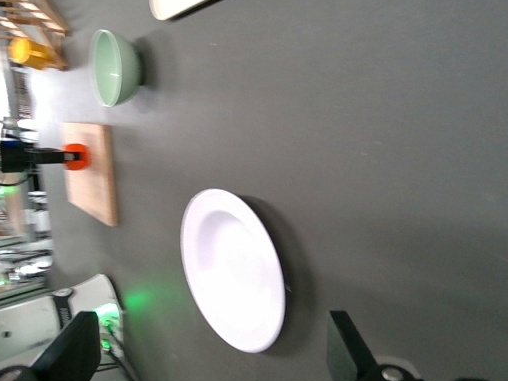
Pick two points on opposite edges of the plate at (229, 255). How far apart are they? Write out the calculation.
True span: about 21.8 cm
Edges: (206, 190), (260, 351)
Span in the image = sqrt((260 - 206)^2 + (351 - 190)^2) = 170 px
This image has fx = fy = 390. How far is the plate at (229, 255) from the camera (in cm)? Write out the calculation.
Depth = focal length * true span / span in the image = 390 * 21.8 / 170 = 50.0 cm
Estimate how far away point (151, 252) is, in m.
0.781
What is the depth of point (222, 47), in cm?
51.0
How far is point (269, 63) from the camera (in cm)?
44.6
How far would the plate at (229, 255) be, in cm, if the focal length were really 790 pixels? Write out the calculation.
Depth = focal length * true span / span in the image = 790 * 21.8 / 170 = 101.3 cm
